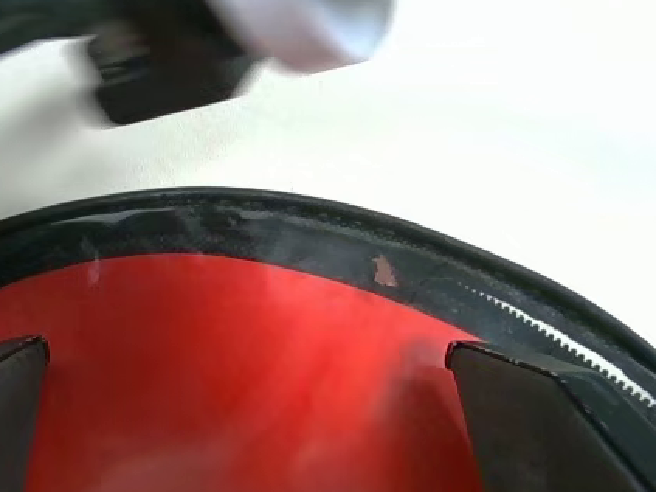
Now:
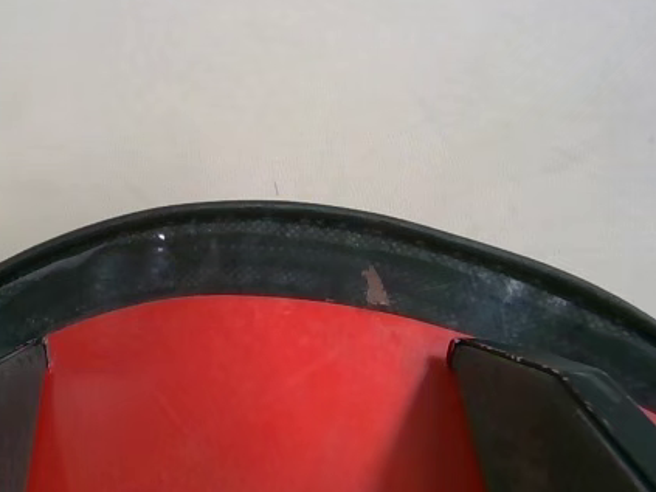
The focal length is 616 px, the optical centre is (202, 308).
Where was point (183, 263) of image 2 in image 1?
[205, 234]
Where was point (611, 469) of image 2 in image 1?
on the gripper
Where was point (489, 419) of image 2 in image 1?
on the gripper
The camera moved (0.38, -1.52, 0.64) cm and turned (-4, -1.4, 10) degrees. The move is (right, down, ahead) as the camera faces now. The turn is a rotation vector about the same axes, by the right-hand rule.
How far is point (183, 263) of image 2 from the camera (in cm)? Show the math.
Same point in image 1: (205, 234)
Lens distortion: small
Without the rotation = (205, 234) rotated by (4, 1.4, -10) degrees = (203, 189)
Parallax in y = 189 - 263 = -74 px
Pixels from centre = 189 - 308 = -119 px
Depth = (focal length * move down - pixels from centre * move ahead) / parallax = (616 * (-1.52) - (-119) * 0.64) / (-74) = (-936.32 - (-76.16)) / (-74) = -860.16 / (-74) = 11.6 cm
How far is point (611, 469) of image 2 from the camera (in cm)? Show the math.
Same point in image 1: it moves with the camera, so can't triangulate
Depth: about 6.5 cm
